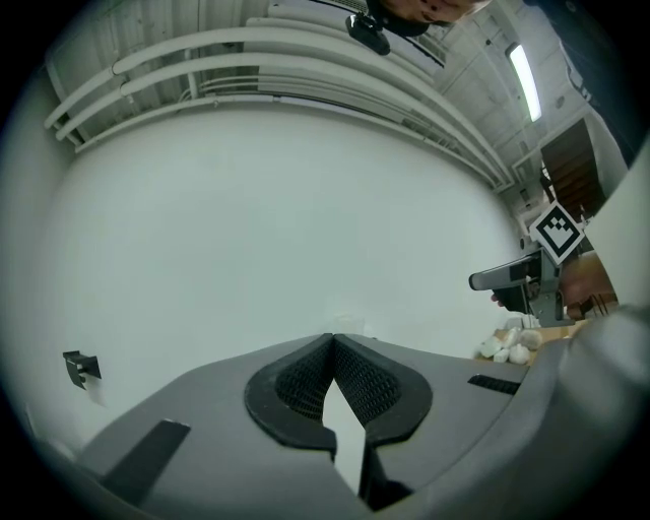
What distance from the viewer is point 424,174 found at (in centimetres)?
103.6

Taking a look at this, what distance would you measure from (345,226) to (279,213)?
10.63 inches

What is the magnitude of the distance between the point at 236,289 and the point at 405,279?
2.188 ft

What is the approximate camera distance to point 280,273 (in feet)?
1.613

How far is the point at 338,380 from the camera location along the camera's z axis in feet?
0.314

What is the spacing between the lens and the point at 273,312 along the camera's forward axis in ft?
1.470

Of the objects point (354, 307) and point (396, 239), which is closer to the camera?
point (354, 307)

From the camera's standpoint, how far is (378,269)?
0.611 metres

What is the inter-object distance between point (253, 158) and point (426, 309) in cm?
106.5

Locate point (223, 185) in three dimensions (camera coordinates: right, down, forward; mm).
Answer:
(-417, -300, 518)

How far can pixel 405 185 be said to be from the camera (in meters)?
0.879

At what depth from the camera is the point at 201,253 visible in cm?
42.6

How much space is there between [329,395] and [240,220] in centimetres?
67.5

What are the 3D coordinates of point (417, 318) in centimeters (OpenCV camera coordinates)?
(40.2, 26.2, 59.5)

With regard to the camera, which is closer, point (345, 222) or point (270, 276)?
point (270, 276)

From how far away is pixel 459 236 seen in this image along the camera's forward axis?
3.051ft
